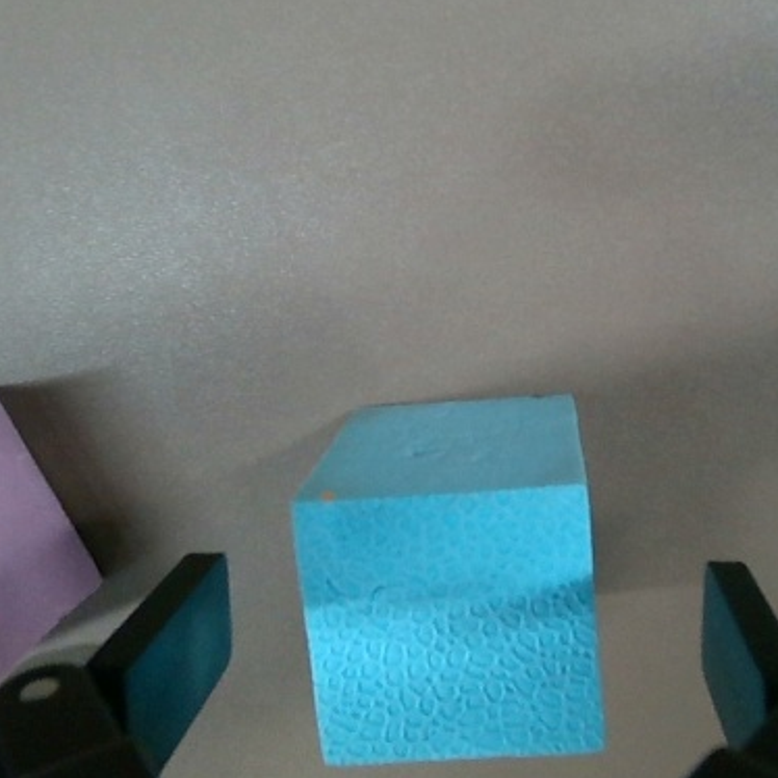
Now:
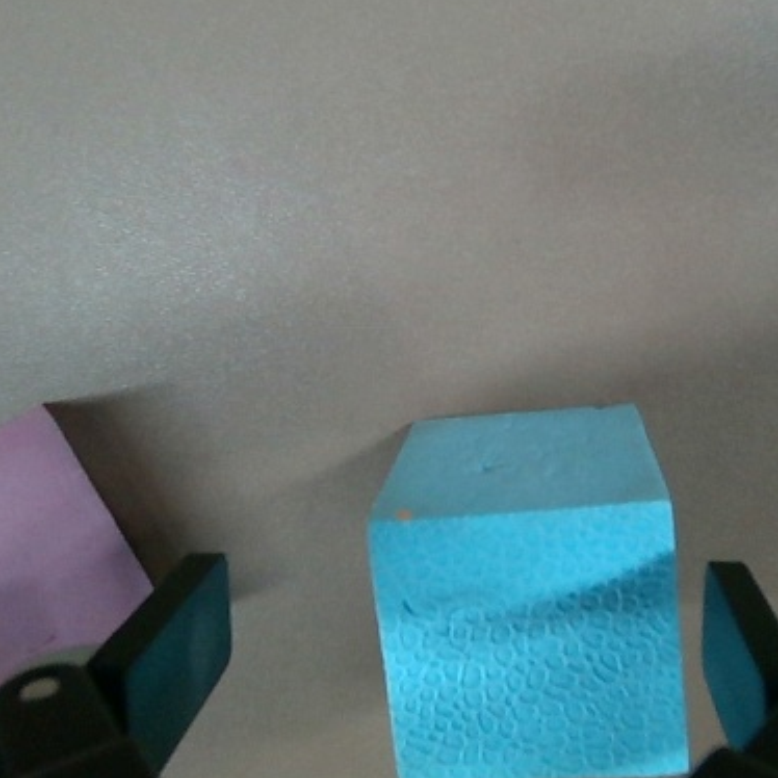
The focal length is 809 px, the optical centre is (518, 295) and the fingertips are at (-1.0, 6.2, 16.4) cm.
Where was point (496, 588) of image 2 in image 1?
[417, 569]
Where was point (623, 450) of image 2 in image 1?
[551, 436]
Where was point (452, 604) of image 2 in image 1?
[374, 584]
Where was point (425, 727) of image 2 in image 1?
[348, 704]
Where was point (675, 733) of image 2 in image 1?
[590, 711]
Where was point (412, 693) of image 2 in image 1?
[336, 671]
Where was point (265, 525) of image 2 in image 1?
[208, 509]
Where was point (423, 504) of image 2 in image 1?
[349, 486]
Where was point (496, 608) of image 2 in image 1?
[417, 588]
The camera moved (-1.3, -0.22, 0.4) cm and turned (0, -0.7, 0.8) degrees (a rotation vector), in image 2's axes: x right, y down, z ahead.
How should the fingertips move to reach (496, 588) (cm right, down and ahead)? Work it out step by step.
Same point in image 1: (417, 569)
Lens distortion: small
With the camera's turn undone = (417, 569) rotated by (0, 0.7, -0.8) degrees = (431, 570)
Disparity in x = 431 - 496 = -65 px
Pixels from centre = 431 - 518 = -87 px
Depth = (focal length * move right - pixels from centre * move ahead) / disparity = (809 * (-1.3) - (-87) * 0.4) / (-65) = (-1051.7 - (-34.8)) / (-65) = -1016.9 / (-65) = 15.6 cm
Right of the camera = (x - centre x) * depth / focal length = (496 - 518) * 15.6 / 809 = -0.4 cm
Down from the camera = (y - centre y) * depth / focal length = (588 - 295) * 15.6 / 809 = 5.6 cm
Offset = (right, down, depth) - fingertips = (-0.4, 5.6, 15.6) - (-1.0, 6.2, 16.4) = (0.6, -0.6, -0.8) cm
Is that point where the fingertips would close? yes
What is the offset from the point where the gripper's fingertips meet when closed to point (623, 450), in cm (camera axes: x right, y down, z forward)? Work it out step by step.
Same point in image 1: (551, 436)
Lens distortion: small
With the camera's turn undone = (551, 436) rotated by (0, 0.7, -0.8) degrees = (563, 436)
Disparity in x = 563 - 623 = -60 px
Pixels from centre = 563 - 518 = 45 px
Depth = (focal length * move right - pixels from centre * move ahead) / disparity = (809 * (-1.3) - 45 * 0.4) / (-60) = (-1051.7 - 18) / (-60) = -1069.7 / (-60) = 17.8 cm
Right of the camera = (x - centre x) * depth / focal length = (623 - 518) * 17.8 / 809 = 2.3 cm
Down from the camera = (y - centre y) * depth / focal length = (450 - 295) * 17.8 / 809 = 3.4 cm
Offset = (right, down, depth) - fingertips = (2.3, 3.4, 17.8) - (-1.0, 6.2, 16.4) = (3.3, -2.8, 1.4) cm
Is that point where the fingertips would close? no
